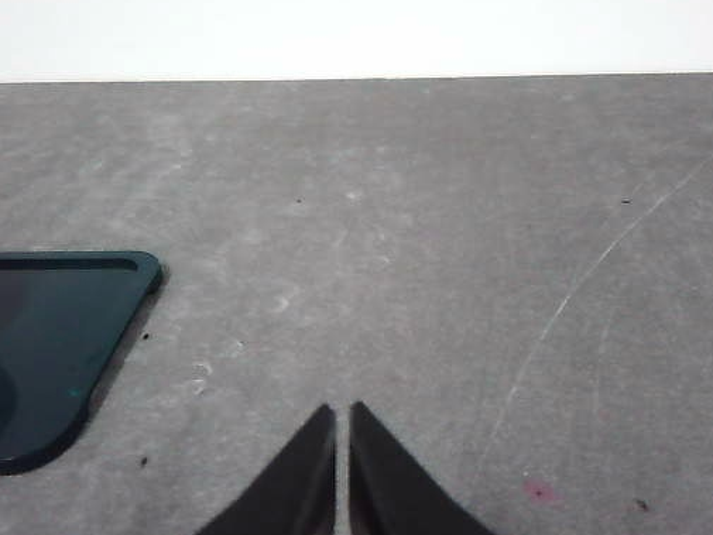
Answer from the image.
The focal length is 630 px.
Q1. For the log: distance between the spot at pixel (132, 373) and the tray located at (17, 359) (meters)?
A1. It comes to 0.060 m.

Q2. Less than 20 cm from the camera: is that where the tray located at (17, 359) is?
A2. nope

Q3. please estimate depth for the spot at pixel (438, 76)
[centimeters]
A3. Depth: 67.8 cm.

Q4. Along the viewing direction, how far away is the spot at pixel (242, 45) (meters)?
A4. About 0.672 m from the camera.

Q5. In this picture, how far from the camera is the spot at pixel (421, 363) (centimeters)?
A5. I'd estimate 30.6 cm.

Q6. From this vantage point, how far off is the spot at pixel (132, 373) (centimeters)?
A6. 30.6 cm, roughly.

